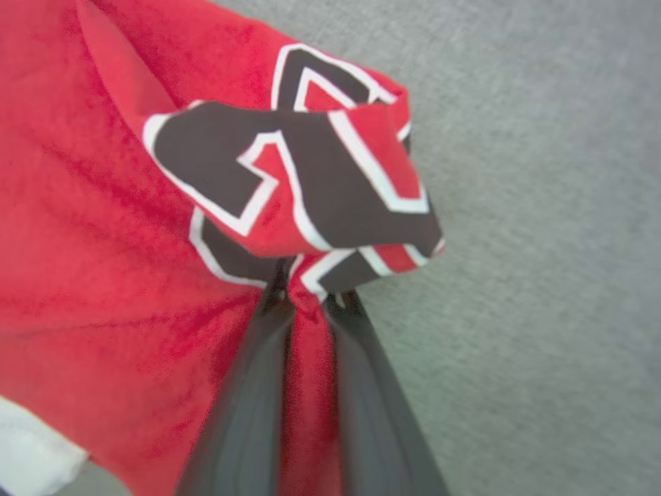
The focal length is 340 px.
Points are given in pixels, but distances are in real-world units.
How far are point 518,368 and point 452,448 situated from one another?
3.3cm

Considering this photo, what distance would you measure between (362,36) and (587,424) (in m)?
0.15

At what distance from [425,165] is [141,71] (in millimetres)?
89

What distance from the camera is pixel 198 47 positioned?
0.316ft

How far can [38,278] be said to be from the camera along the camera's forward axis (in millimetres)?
96

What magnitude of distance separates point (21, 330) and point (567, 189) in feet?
0.58

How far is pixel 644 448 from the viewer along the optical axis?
11.8 cm

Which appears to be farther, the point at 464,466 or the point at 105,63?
the point at 464,466

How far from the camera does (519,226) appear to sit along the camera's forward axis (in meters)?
0.11

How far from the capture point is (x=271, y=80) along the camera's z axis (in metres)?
0.09

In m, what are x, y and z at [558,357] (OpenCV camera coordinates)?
(0.074, 0.035, 0.113)

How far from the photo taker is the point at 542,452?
0.12m

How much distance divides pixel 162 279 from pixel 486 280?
100 millimetres

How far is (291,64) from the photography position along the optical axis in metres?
0.09

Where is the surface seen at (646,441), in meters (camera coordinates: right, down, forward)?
(0.108, 0.066, 0.118)

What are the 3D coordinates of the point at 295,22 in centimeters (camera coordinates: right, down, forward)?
(-1.1, -7.0, 10.2)

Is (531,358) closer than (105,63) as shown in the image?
No

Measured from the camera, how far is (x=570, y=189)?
0.367 ft

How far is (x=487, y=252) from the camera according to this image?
110 mm

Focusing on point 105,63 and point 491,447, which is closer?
point 105,63

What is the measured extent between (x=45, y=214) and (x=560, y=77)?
169 mm
